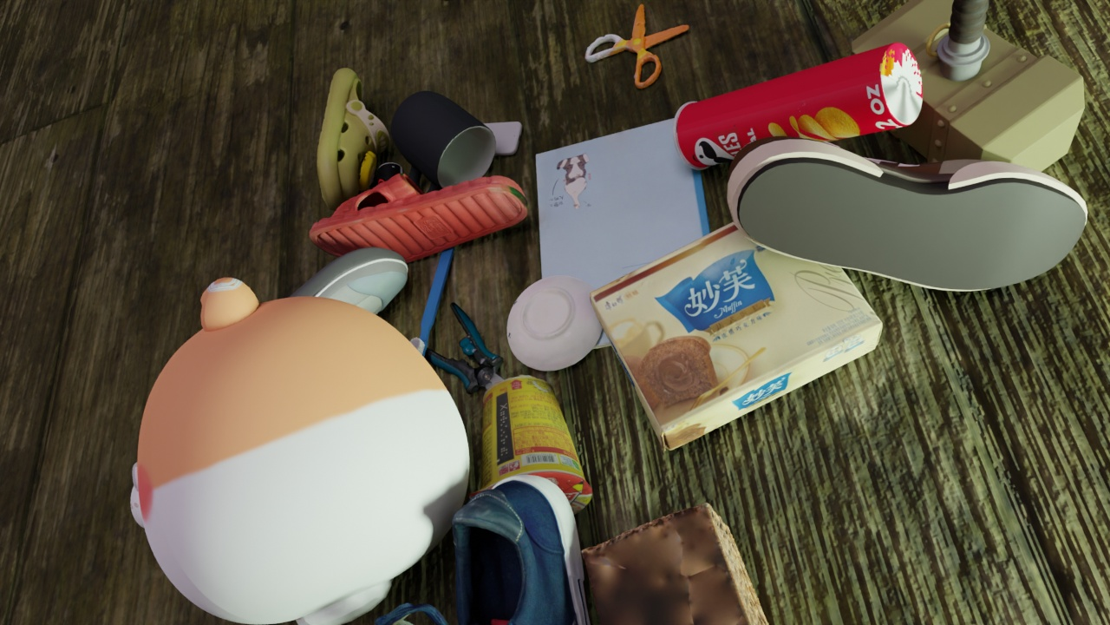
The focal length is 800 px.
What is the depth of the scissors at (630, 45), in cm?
93.0
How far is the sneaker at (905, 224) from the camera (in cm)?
67.9
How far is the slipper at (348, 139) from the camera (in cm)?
97.5
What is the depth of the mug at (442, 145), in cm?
91.1
